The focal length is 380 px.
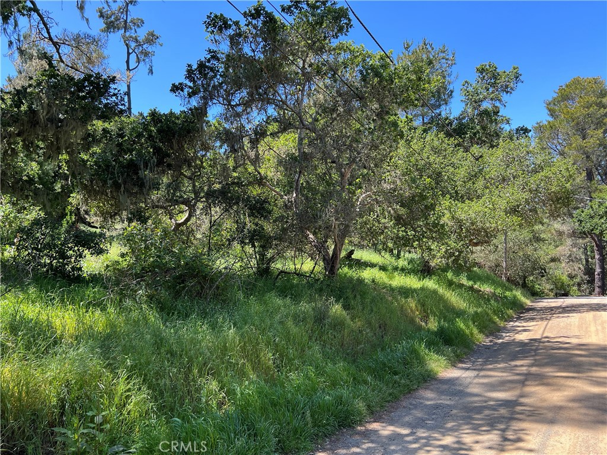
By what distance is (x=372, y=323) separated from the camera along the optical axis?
7.86m

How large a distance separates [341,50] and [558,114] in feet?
86.7

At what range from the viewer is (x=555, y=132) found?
28.0m

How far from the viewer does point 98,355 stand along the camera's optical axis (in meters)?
4.00

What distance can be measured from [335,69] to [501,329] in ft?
27.6

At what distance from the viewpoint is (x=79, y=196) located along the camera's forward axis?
856cm

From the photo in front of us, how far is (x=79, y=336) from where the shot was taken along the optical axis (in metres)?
4.50

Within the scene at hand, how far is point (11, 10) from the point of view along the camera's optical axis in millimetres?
6160

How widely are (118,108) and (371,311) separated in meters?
6.82

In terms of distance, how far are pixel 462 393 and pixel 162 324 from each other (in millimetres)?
4362

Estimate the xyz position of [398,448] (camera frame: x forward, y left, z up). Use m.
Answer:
(3.78, -0.94, -2.20)

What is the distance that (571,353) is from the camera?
7379 millimetres

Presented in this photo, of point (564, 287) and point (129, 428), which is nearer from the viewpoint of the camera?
point (129, 428)

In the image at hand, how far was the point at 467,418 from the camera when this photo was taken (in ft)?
14.7

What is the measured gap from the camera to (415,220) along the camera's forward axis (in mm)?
11211

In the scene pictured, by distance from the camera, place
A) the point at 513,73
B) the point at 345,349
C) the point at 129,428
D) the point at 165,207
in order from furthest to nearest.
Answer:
the point at 513,73
the point at 165,207
the point at 345,349
the point at 129,428

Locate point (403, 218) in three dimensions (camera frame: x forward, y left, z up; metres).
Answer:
(11.27, -2.96, 0.25)

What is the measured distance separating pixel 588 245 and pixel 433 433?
35252mm

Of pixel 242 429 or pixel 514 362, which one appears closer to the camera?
pixel 242 429

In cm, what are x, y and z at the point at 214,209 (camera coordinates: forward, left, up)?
(1048, 246, 50)

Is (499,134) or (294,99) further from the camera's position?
(499,134)

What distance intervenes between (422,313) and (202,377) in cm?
687

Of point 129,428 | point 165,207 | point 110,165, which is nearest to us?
point 129,428
